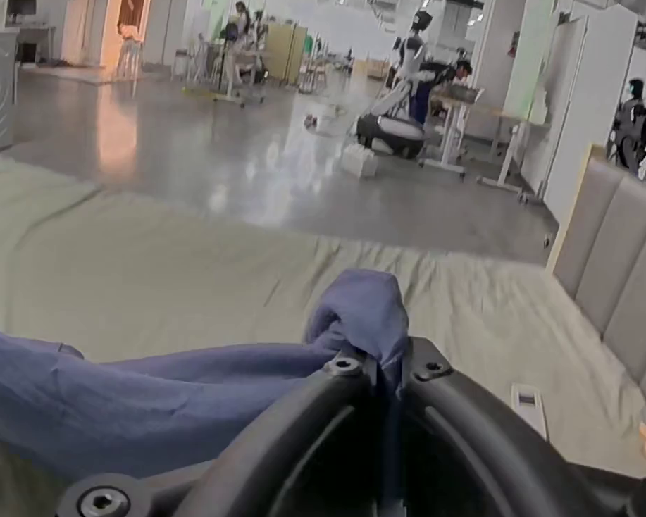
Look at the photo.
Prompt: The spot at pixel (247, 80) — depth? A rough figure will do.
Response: 626cm

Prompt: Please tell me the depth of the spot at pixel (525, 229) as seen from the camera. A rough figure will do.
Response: 264cm

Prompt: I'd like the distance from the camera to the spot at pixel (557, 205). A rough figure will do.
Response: 275cm

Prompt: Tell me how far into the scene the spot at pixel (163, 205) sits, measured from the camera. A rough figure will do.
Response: 105cm

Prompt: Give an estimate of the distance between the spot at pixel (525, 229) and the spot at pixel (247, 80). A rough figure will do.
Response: 536cm

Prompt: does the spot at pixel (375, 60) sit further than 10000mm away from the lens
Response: no

